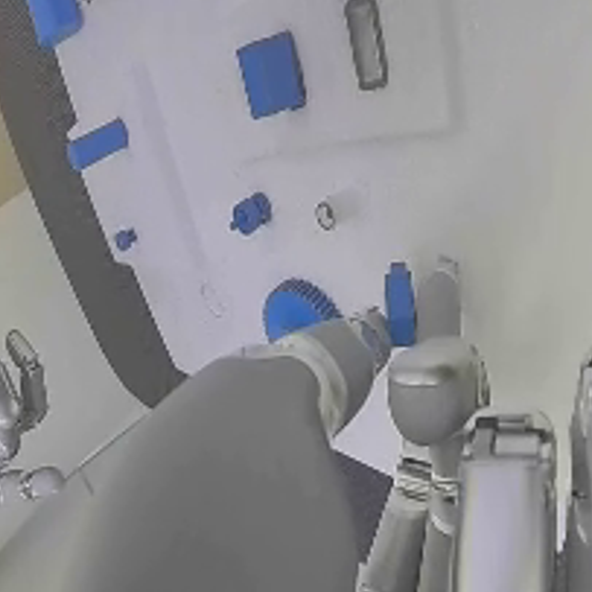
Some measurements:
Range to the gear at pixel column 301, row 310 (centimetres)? 19.8 centimetres
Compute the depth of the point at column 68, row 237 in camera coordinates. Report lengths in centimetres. 48.9 centimetres
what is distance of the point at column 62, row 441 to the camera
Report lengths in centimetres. 151.0 centimetres
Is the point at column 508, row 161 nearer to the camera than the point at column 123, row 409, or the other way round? the point at column 508, row 161
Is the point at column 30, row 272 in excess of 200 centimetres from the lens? nope
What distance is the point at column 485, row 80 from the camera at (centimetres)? 10.2 centimetres
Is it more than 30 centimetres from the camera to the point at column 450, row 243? nope
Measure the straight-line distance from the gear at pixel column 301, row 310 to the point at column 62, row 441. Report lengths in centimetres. 171.7 centimetres
